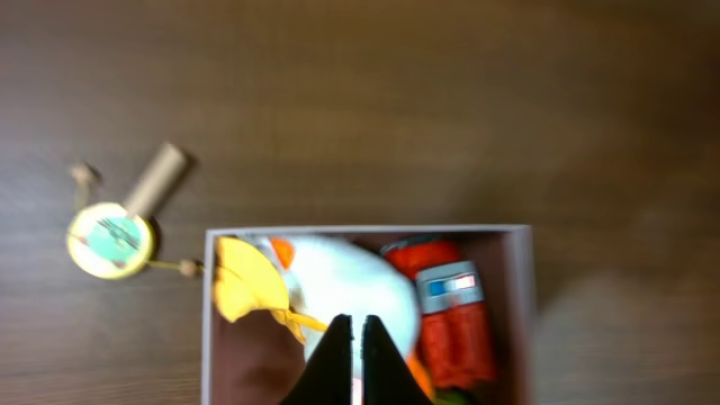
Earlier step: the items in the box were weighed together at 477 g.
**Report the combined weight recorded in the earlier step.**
477 g

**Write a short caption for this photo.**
Open box of colorful items on a wooden surface

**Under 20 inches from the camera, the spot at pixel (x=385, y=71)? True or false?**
True.

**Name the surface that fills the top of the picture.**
Brown wooden surface

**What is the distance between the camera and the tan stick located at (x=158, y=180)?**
Approx. 10.1 inches.

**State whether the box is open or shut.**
Open

